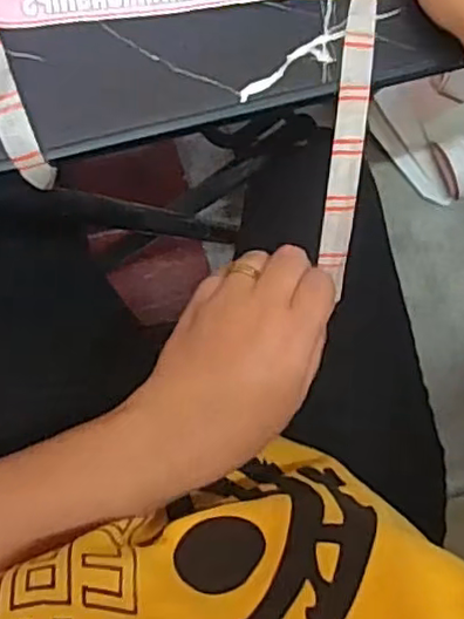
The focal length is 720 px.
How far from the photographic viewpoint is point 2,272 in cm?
68.6

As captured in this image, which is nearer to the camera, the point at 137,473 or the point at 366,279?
the point at 137,473

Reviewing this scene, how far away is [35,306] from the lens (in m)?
0.72

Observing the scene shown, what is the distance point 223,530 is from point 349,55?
292 millimetres

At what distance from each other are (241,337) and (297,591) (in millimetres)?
118

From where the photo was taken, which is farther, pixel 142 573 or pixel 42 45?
pixel 42 45

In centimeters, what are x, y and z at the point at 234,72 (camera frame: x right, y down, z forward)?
(0.2, -14.5, 43.9)

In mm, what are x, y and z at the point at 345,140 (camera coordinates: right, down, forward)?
(68, -101, 429)

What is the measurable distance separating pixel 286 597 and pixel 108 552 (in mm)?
76

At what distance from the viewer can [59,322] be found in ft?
2.46

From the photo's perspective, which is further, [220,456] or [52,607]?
[220,456]

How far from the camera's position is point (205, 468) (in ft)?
1.16

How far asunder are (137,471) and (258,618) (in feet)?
0.30

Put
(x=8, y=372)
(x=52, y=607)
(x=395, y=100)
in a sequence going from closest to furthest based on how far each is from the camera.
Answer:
1. (x=52, y=607)
2. (x=8, y=372)
3. (x=395, y=100)

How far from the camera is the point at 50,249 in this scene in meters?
0.72

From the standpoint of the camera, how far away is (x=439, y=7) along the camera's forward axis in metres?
0.42

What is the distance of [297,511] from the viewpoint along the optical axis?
0.32 meters

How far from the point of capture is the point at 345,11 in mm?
445

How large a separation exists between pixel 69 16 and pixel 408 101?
30.53 inches

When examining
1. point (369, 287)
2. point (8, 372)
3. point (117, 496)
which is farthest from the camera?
point (8, 372)

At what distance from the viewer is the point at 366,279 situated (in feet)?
2.06

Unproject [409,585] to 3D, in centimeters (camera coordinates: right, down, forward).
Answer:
(6.8, 10.6, 28.0)

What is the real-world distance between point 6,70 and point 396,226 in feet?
2.78
